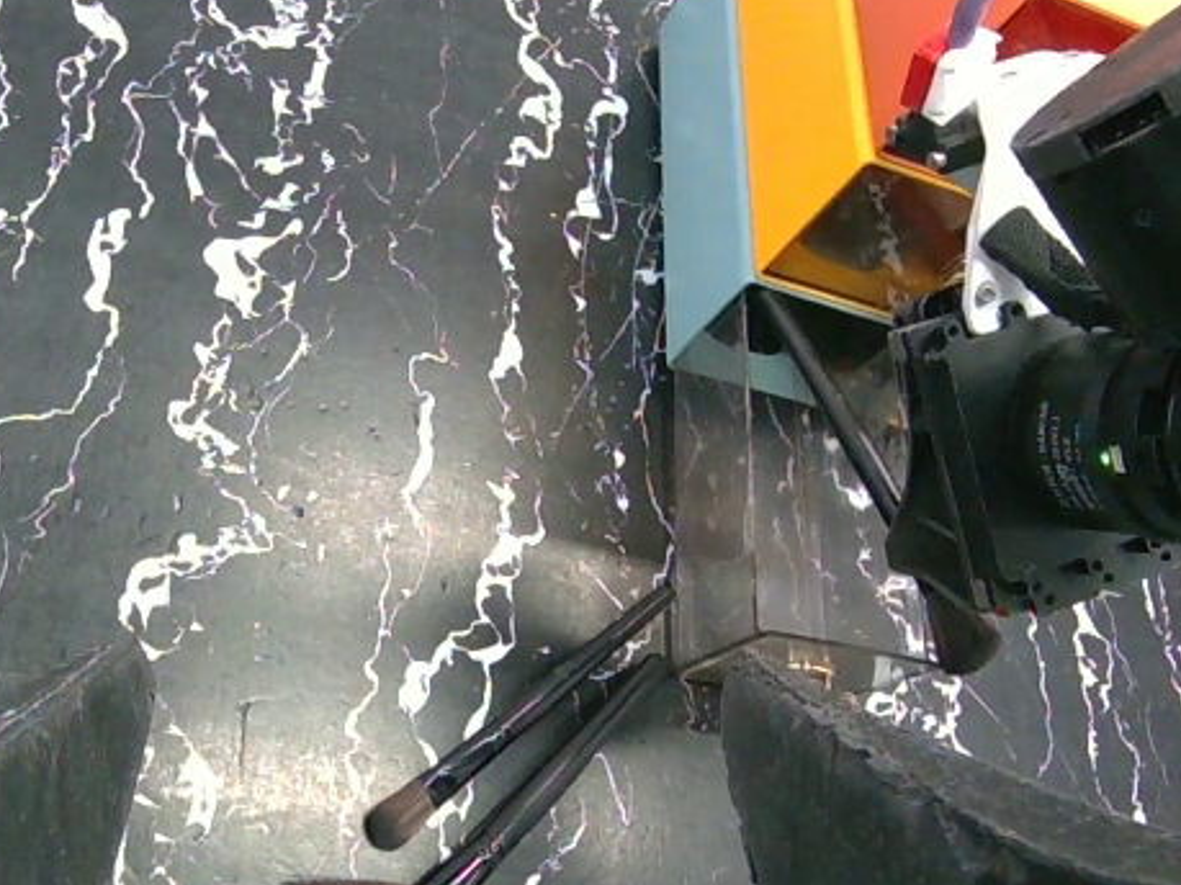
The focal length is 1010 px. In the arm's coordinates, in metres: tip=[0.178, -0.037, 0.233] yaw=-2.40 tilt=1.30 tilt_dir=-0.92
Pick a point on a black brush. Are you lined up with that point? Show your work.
Black brush: pixel (400, 814)
Going straight down, the gripper lands at: (230, 847)
Offset right in the picture ~ 0.059 m
Offset up in the picture ~ 0.014 m
Picture right, in the arm's axes = (cos(yaw), sin(yaw)) = (cos(-2.40), sin(-2.40)) = (-0.737, -0.675)
Picture up, in the arm's axes = (-sin(yaw), cos(yaw)) = (0.675, -0.737)
Move = offset right * picture right + offset up * picture up = 0.059 * (-0.737, -0.675) + 0.014 * (0.675, -0.737) = (-0.034, -0.050) m
Goal = tip + move = (0.178, -0.037) + (-0.034, -0.050) = (0.144, -0.087) m
Length of the move = sqrt((-0.034)**2 + (-0.050)**2) = 0.060 m
Lined up (within 0.02 m)? 0.060 >= 0.02, so no
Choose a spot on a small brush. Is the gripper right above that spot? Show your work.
Small brush: pixel (966, 639)
Going straight down, the gripper lands at: (230, 847)
Offset right in the picture ~ 0.246 m
Offset up in the picture ~ 0.074 m
Picture right, in the arm's axes = (cos(yaw), sin(yaw)) = (cos(-2.40), sin(-2.40)) = (-0.737, -0.675)
Picture up, in the arm's axes = (-sin(yaw), cos(yaw)) = (0.675, -0.737)
Move = offset right * picture right + offset up * picture up = 0.246 * (-0.737, -0.675) + 0.074 * (0.675, -0.737) = (-0.131, -0.221) m
Goal = tip + move = (0.178, -0.037) + (-0.131, -0.221) = (0.047, -0.258) m
Length of the move = sqrt((-0.131)**2 + (-0.221)**2) = 0.257 m
Lined up (within 0.02 m)? 0.257 >= 0.02, so no
